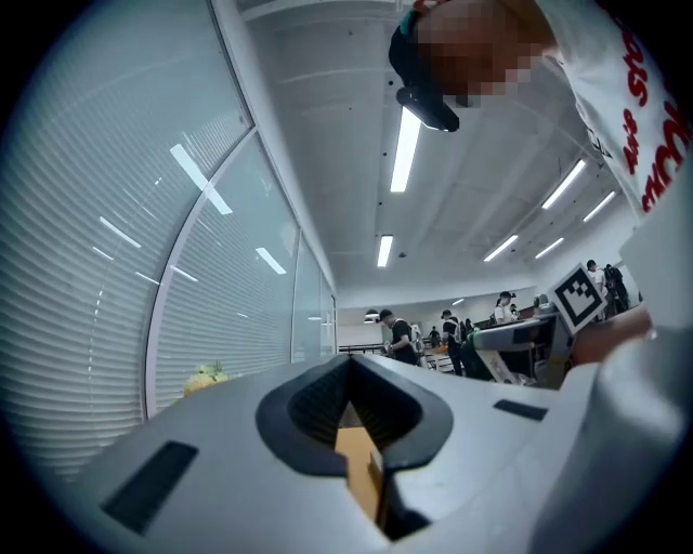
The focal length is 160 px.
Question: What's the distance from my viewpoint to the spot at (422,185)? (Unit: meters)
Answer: 2.62 metres

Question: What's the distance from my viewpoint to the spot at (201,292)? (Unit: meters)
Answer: 0.49 metres

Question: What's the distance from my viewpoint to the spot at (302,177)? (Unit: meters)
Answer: 1.79 metres

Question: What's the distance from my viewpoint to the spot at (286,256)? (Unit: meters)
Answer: 1.33 metres

